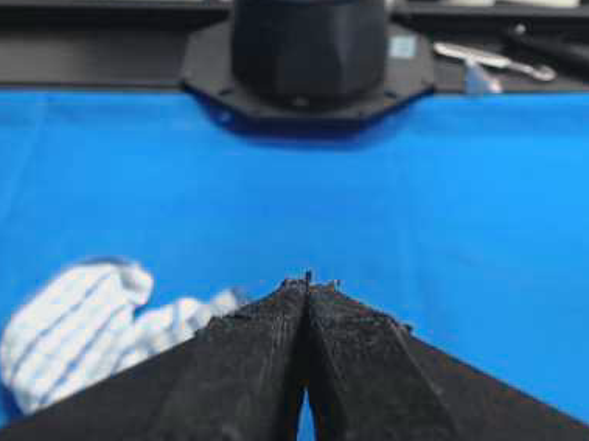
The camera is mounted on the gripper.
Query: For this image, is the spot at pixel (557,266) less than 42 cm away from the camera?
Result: no
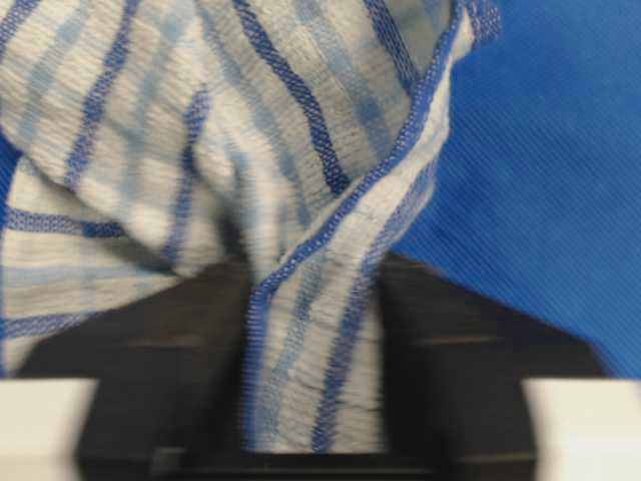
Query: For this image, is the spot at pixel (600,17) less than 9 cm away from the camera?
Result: no
